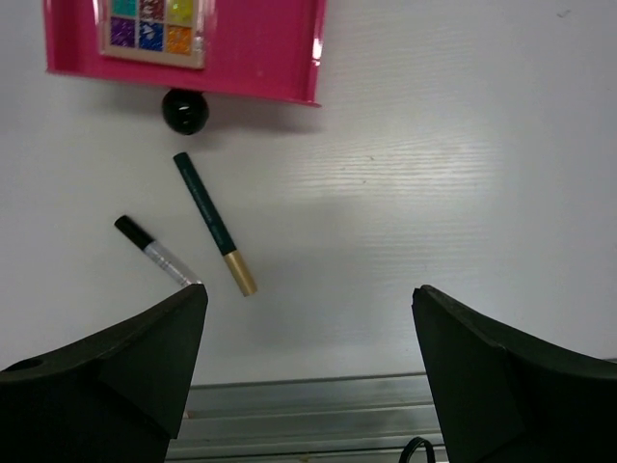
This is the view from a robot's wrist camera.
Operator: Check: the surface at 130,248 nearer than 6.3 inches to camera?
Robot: nope
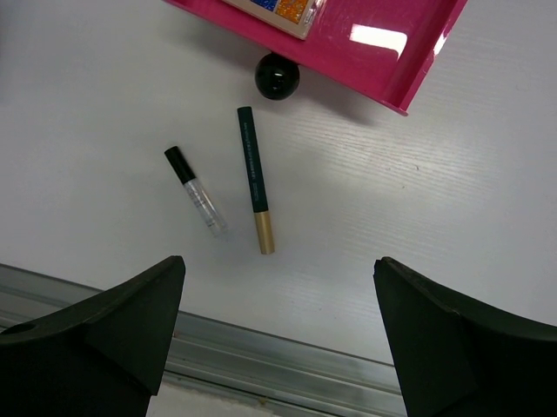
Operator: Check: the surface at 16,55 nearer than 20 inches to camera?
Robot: yep
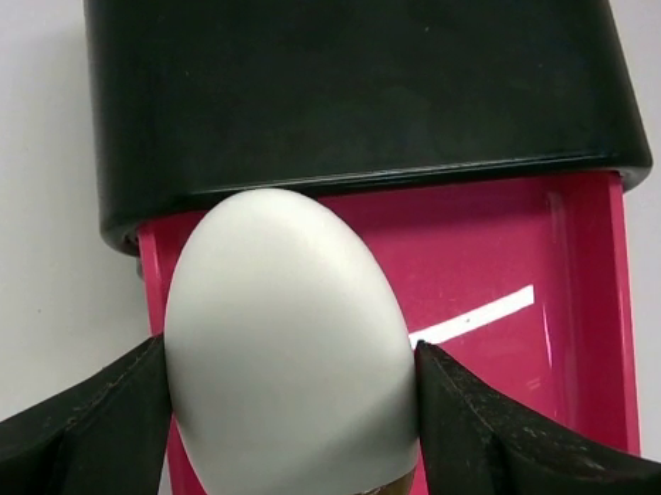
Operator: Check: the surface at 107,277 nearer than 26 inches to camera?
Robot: yep
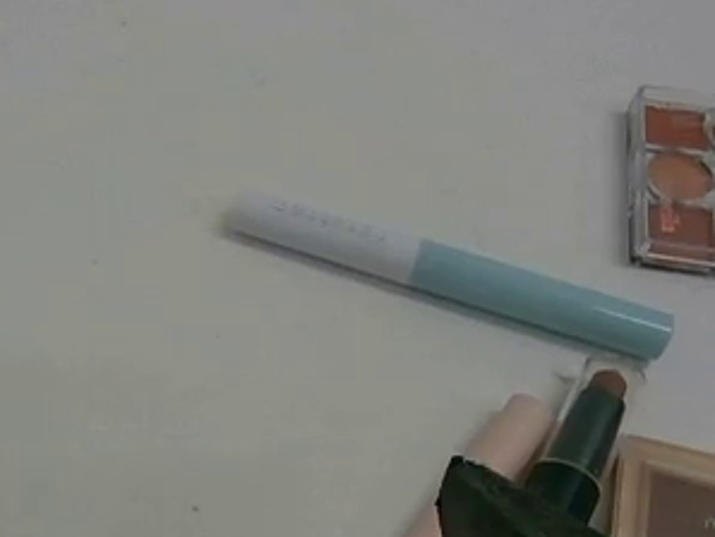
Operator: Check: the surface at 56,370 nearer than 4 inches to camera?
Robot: nope
